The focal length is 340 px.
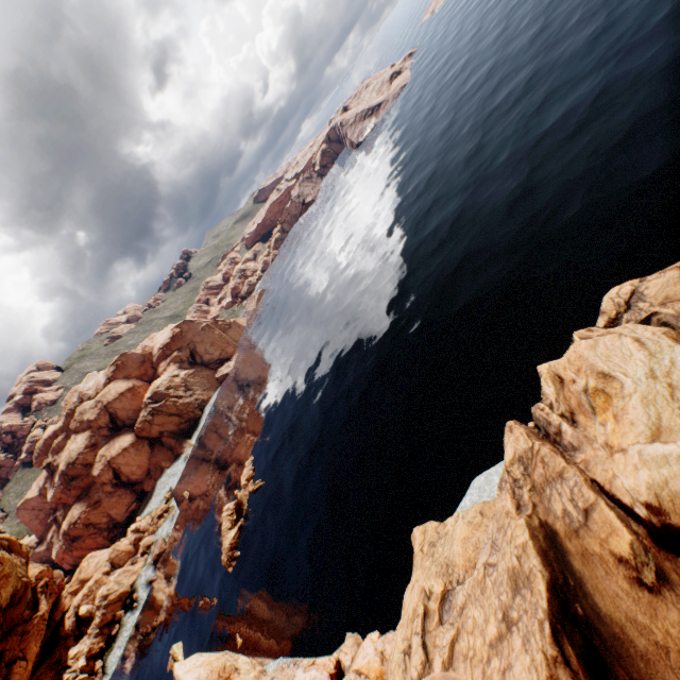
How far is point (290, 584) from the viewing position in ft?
122

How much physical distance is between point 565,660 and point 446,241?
154 feet

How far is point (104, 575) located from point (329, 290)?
74.4 meters

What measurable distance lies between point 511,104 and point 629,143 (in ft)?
96.7

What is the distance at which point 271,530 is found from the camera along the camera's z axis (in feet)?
148

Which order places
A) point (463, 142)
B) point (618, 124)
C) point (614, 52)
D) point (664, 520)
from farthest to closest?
point (463, 142) → point (614, 52) → point (618, 124) → point (664, 520)

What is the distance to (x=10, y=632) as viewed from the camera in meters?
38.0

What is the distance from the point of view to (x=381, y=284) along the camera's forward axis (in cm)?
5756

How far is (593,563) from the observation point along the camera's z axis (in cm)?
966

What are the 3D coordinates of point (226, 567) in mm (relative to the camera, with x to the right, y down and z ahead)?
(-16079, 32384, 48312)

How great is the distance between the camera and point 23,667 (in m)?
37.2

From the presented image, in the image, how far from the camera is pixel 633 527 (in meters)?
8.66

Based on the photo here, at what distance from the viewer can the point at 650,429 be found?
28.5 feet

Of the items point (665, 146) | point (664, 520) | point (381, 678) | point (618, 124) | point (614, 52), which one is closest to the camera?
point (664, 520)

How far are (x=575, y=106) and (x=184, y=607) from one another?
88463 millimetres

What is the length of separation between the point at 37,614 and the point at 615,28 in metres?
103

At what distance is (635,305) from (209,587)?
60.4 m

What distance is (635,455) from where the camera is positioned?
873 centimetres

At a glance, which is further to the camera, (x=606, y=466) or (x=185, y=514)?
(x=185, y=514)

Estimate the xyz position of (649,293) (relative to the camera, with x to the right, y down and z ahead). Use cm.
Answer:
(1267, -189, 1391)

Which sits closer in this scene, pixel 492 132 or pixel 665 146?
pixel 665 146

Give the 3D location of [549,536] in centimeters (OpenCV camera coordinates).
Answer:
(716, 668, 1159)

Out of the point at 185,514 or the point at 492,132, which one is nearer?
the point at 492,132
